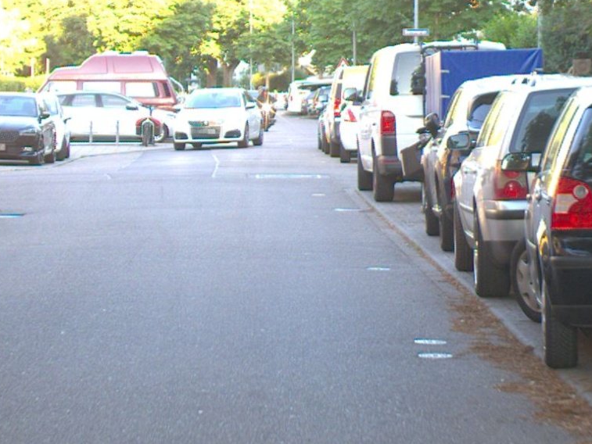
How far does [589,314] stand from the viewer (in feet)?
44.1

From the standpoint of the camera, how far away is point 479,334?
1618 cm

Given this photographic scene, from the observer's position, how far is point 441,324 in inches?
659

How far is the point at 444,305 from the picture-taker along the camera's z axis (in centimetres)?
1828

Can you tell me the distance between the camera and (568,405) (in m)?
12.7

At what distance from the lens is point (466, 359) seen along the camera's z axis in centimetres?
1469

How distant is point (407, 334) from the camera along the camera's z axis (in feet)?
53.0
